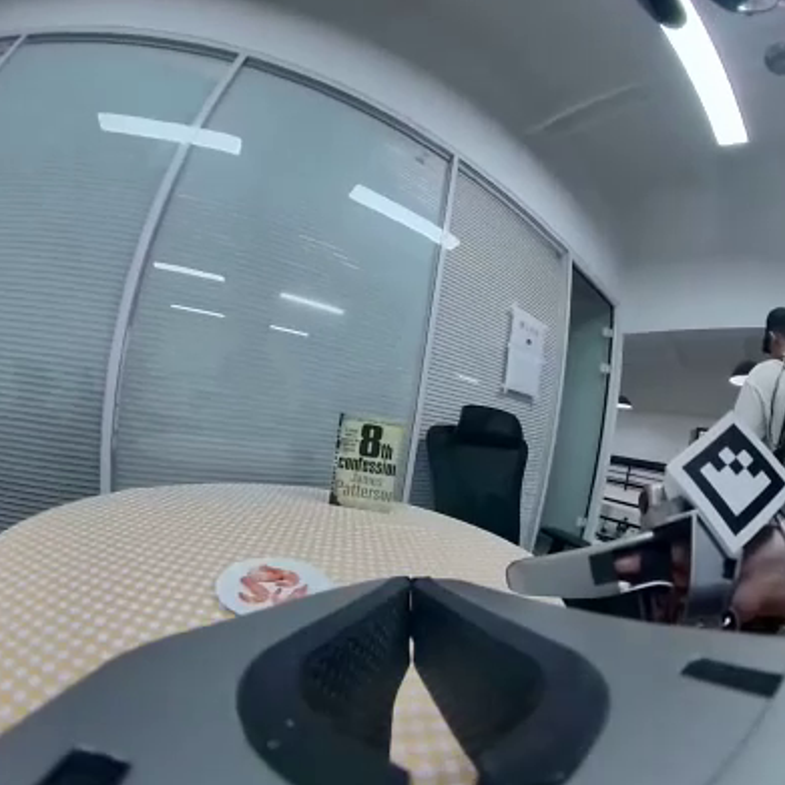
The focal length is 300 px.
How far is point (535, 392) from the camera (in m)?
1.710
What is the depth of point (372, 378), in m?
1.155
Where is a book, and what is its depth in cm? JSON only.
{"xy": [366, 462], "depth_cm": 80.1}
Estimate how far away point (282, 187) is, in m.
0.869
